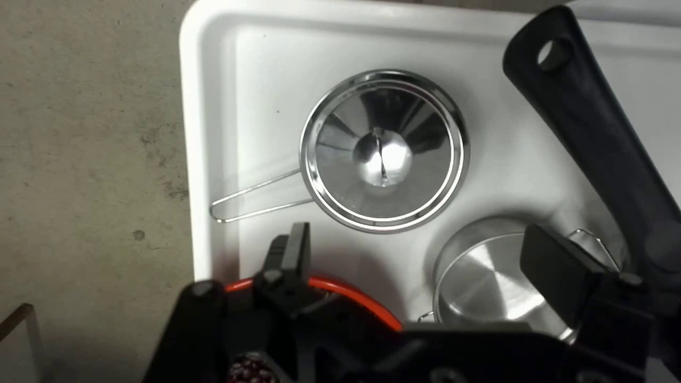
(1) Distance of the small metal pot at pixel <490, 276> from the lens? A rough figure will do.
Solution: 11 inches or so.
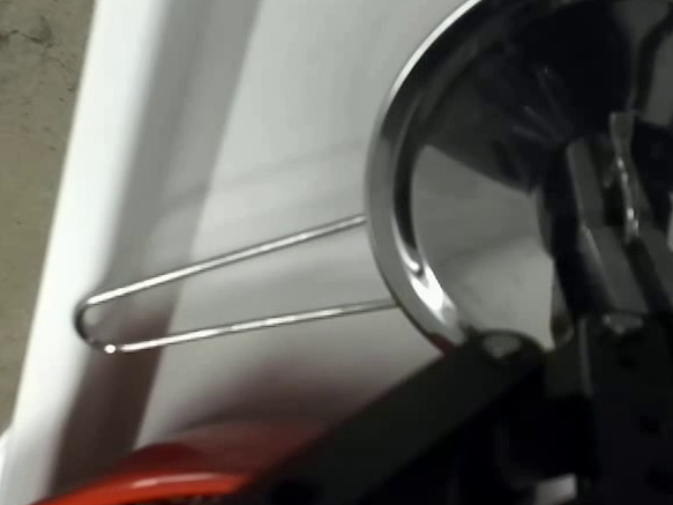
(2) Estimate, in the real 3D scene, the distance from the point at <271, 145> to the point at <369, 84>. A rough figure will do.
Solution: I'd say 1 inch.
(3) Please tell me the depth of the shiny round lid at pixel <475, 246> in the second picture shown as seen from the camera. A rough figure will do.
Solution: Roughly 7 inches.
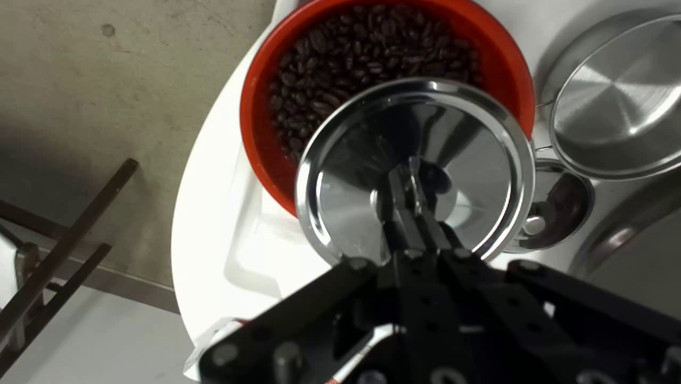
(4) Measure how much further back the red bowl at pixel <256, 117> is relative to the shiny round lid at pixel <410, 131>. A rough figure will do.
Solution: Approximately 2 inches.
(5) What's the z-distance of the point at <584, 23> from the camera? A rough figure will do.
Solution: The camera is 9 inches from the point at <584, 23>.
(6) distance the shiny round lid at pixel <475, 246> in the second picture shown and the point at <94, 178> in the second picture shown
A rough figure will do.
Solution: Best guess: 3 inches.
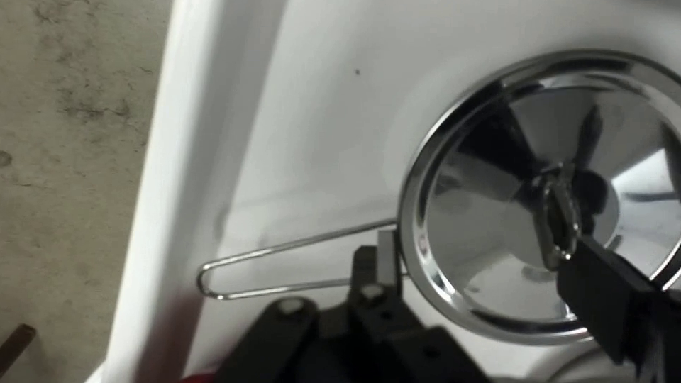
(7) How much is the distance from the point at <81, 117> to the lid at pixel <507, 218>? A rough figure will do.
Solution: Roughly 40 inches.
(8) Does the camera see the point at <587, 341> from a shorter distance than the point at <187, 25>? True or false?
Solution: False.
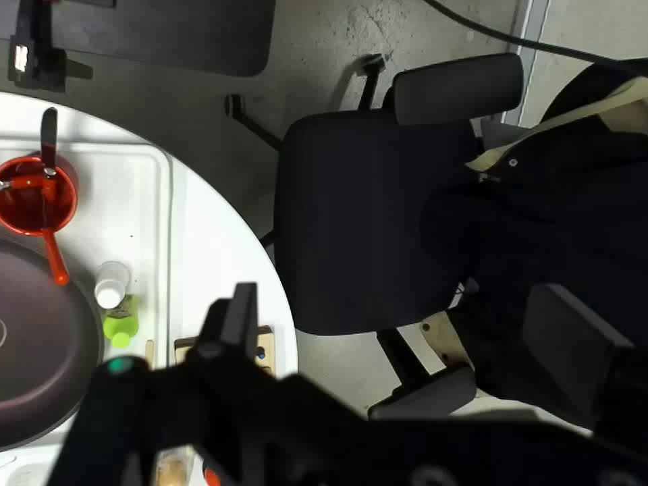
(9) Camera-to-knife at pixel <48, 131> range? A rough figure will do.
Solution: 19 inches from the camera.
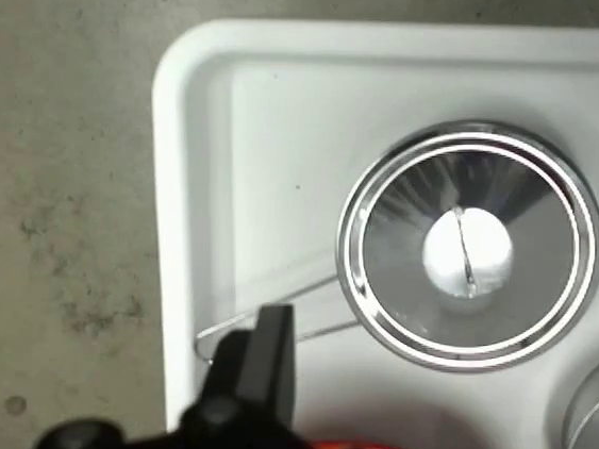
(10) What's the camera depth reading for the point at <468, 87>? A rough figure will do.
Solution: Roughly 12 inches.
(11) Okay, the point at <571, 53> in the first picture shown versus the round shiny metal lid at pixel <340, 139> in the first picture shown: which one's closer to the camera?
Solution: The closer one is the point at <571, 53> in the first picture shown.
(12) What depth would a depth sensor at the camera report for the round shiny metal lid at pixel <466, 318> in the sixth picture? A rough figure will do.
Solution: About 12 inches.
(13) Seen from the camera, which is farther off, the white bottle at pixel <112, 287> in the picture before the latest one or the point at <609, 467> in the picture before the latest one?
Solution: The white bottle at pixel <112, 287> in the picture before the latest one is farther.
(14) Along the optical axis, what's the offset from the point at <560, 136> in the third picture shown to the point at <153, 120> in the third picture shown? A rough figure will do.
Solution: The gap is 36 inches.
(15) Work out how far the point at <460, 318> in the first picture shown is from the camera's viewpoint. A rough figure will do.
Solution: 11 inches from the camera.
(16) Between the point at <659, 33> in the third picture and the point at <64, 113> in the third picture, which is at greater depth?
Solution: The point at <64, 113> in the third picture, by depth.
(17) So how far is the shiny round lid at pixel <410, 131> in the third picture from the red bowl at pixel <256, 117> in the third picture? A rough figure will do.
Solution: Straight line: 4 inches.
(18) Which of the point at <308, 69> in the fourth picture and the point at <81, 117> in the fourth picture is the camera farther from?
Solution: The point at <81, 117> in the fourth picture is the farther one.
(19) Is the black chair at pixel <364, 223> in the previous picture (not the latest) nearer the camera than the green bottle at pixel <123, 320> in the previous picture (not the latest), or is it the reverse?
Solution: Pretty sure it's the green bottle.
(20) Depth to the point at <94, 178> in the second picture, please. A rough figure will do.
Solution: That's 7 inches.
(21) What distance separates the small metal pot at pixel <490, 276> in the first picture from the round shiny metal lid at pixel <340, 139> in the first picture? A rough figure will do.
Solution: Around 6 inches, point to point.
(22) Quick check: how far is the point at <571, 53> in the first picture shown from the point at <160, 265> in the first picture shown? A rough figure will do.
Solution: Roughly 50 inches.
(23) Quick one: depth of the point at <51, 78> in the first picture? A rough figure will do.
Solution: Somewhere near 41 inches.
